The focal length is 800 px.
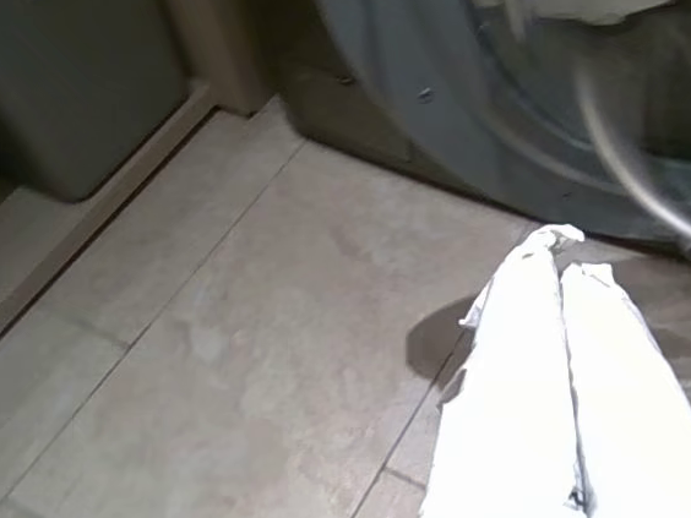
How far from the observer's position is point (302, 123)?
3.508 feet

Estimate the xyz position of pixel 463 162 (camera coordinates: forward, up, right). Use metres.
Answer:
(0.504, 0.061, 0.075)

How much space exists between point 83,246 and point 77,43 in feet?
0.807

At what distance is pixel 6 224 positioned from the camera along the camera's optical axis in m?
1.045

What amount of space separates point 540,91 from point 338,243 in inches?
22.04

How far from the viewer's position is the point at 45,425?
0.907 meters

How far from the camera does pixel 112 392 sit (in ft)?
3.017

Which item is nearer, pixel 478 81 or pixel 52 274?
pixel 478 81

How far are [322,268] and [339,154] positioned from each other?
18.4cm

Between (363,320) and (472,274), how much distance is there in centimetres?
13.9

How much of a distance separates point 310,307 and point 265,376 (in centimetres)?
9.8

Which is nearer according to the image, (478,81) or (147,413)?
(478,81)

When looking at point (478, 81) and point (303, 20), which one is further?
point (303, 20)

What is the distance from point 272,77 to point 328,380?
0.456 meters

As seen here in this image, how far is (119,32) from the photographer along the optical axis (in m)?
0.988

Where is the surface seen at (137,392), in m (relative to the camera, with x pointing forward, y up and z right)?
(0.914, -0.147, -0.221)

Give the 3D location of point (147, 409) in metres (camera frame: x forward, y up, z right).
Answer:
(0.899, -0.163, -0.208)

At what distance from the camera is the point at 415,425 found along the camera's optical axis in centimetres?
83.3

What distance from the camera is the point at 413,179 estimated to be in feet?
3.398

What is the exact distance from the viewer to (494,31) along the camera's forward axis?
16.78 inches

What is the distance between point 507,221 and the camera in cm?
97.4
